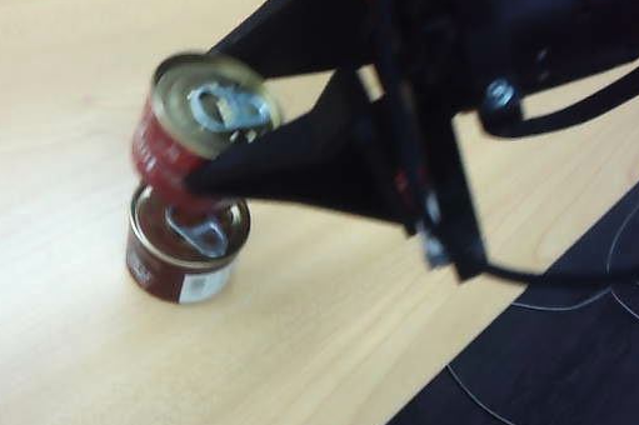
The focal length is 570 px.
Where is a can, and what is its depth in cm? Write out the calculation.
Location: (209, 103)
Edges: (155, 191), (240, 62)
Apparent span = sqrt((240 - 155)^2 + (191 - 62)^2) = 154 px
True span: about 6.3 cm
Depth = focal length * true span / apparent span = 570 * 6.3 / 154 = 23.3 cm
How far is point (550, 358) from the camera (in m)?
1.263
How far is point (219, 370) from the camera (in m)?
0.263
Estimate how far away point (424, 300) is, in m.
0.324
